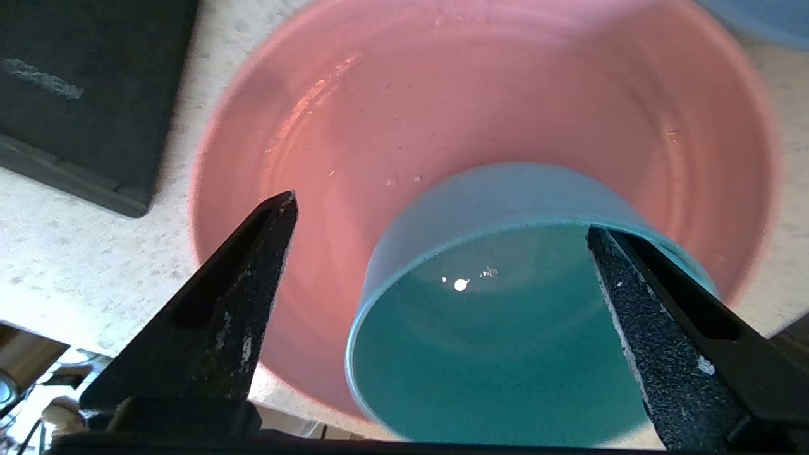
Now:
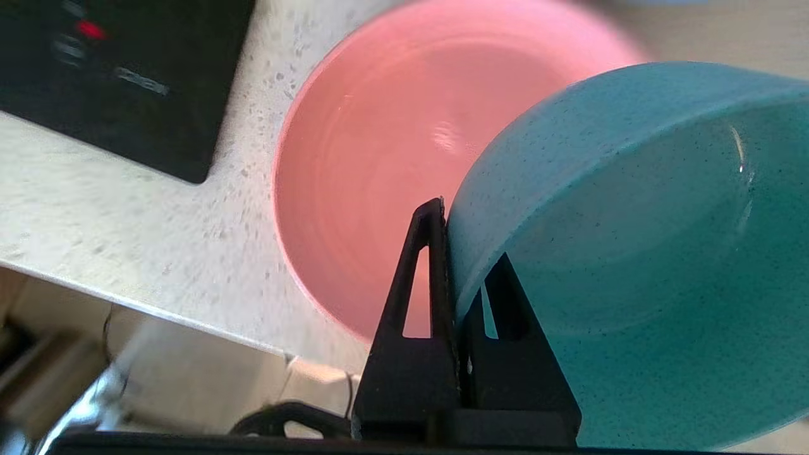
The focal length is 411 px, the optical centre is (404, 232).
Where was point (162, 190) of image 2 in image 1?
[92, 218]
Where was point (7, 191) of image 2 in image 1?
out of view
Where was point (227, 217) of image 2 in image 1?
[181, 255]
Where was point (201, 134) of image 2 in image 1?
[136, 156]
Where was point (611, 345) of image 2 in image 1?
out of view
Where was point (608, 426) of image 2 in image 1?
out of view
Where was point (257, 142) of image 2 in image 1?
hidden
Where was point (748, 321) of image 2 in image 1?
out of view
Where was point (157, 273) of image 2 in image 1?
[95, 310]
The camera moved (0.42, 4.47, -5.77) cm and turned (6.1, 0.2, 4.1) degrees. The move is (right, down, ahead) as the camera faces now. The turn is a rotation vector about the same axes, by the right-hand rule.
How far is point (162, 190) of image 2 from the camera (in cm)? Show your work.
Same point in image 1: (92, 218)
Lens distortion: small
Corrected for the turn = (92, 218) rotated by (-6.1, -0.2, -4.1) degrees = (90, 284)
Parallax in y = 284 − 190 = 94 px
Pixels from centre = 284 − 232 = 52 px
Depth = (focal length × move down − pixels from centre × move ahead) ÷ parallax = (411 × 4.47 − 52 × (-5.77)) ÷ 94 = (1837.17 − (-300.04)) ÷ 94 = 2137.21 ÷ 94 = 22.7 cm
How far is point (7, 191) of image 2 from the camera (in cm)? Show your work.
Same point in image 1: out of view, so can't triangulate
Depth by eye ≈ 22.1 cm
